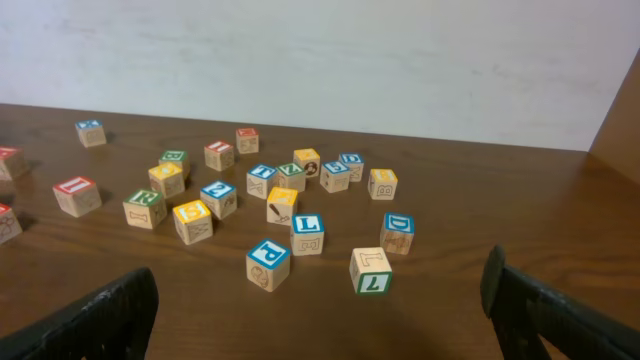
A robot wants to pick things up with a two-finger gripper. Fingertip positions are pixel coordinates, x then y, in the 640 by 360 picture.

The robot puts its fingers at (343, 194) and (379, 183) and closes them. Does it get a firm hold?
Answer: No

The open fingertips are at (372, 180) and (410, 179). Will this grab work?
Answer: No

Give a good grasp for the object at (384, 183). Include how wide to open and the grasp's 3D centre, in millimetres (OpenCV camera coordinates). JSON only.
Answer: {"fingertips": [[359, 187], [401, 190]], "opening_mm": 58, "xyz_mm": [87, 14, 444]}

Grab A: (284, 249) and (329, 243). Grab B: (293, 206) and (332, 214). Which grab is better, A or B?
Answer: A

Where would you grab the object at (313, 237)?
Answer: [[280, 244], [330, 239]]

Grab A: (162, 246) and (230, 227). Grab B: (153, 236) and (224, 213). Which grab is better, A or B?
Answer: A

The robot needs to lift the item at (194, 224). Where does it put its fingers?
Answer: [[173, 220], [220, 236]]

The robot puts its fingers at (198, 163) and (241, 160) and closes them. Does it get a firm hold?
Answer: Yes

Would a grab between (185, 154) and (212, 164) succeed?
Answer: No

